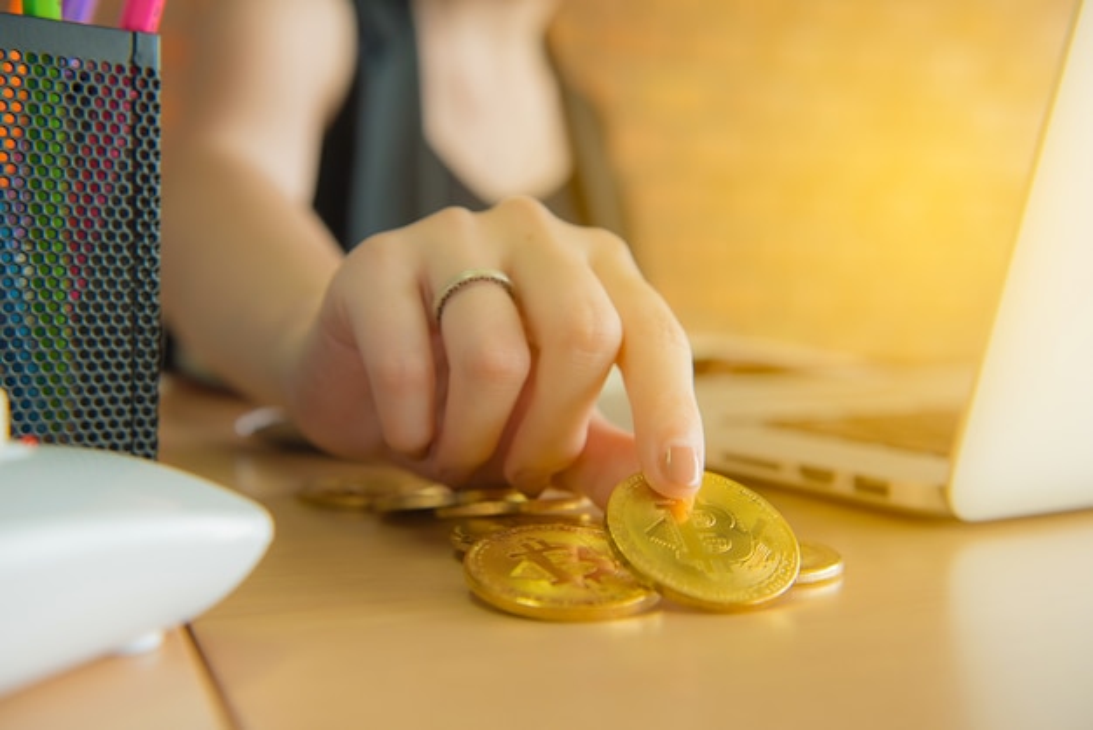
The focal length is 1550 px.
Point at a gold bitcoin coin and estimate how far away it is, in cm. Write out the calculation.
Pixel: (704, 544)
Edges: (606, 517), (798, 568)
Size in the image = sqrt((798 - 606)^2 + (568 - 517)^2) = 199 px
True size ≈ 3.9 cm
Depth = focal length * true size / size in the image = 1550 * 3.9 / 199 = 30.4 cm
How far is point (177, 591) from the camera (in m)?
0.252
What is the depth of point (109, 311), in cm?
32.5
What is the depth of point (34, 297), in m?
0.315
